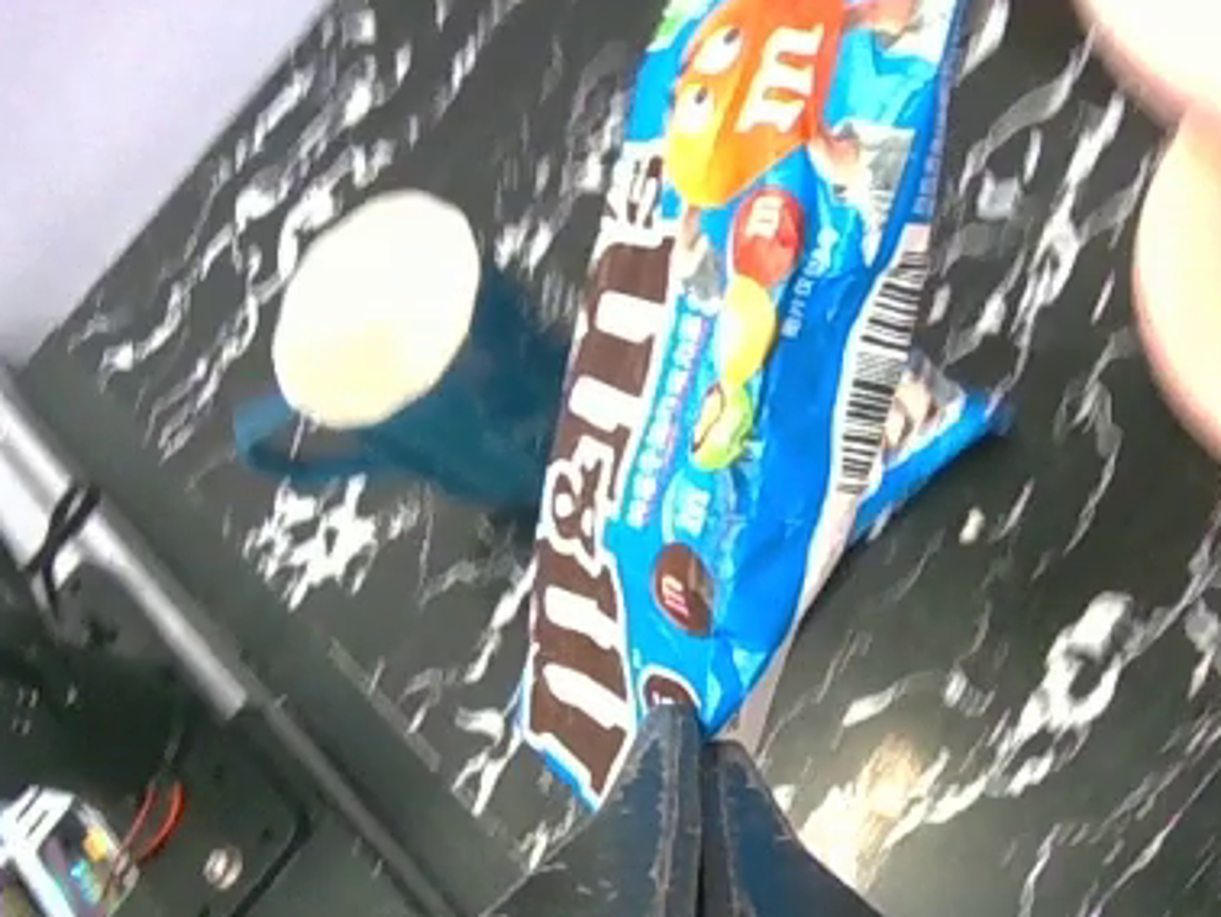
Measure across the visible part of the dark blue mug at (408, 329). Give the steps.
Physical size ≈ 9.4 cm
Edge pixels: (390, 471), (426, 196)
Apparent size = √((426 − 390)² + (471 − 196)²) = 277 px
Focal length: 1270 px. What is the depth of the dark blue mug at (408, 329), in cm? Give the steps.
Depth = focal length × physical size ÷ apparent size = 1270 × 9.4 ÷ 277 = 43.1 cm
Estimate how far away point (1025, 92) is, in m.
0.485
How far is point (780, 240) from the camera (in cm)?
13.3
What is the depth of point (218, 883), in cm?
50.7
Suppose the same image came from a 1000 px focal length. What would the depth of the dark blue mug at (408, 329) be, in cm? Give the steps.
Depth = focal length × physical size ÷ apparent size = 1000 × 9.4 ÷ 277 = 33.9 cm
